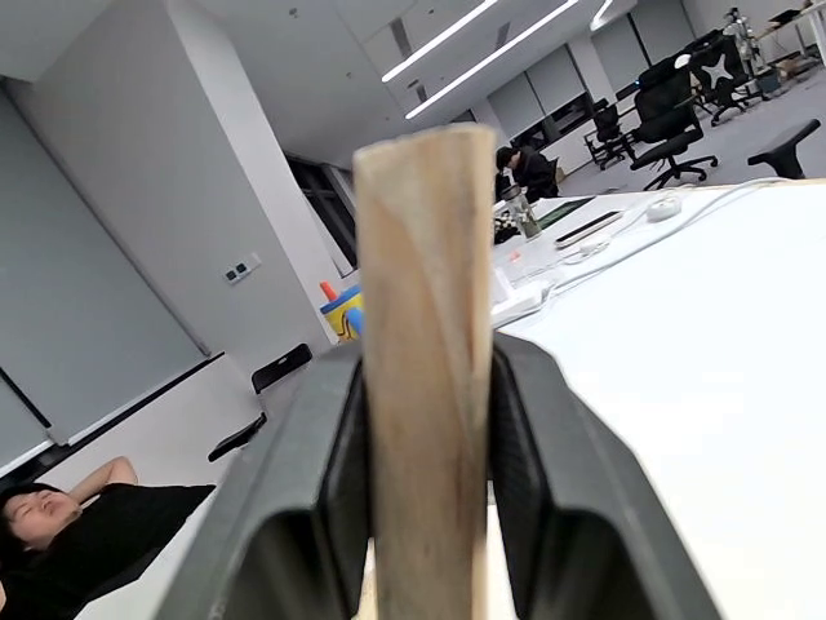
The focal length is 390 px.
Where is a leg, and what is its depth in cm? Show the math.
Location: (423, 218)
Opposite edges: (363, 371), (489, 371)
Size in the image = 489 - 363 = 126 px
Physical size ≈ 2.2 cm
Depth = focal length * physical size / size in the image = 390 * 2.2 / 126 = 6.8 cm
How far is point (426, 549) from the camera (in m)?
0.073
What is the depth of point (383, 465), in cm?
7.1
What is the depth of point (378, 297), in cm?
6.7
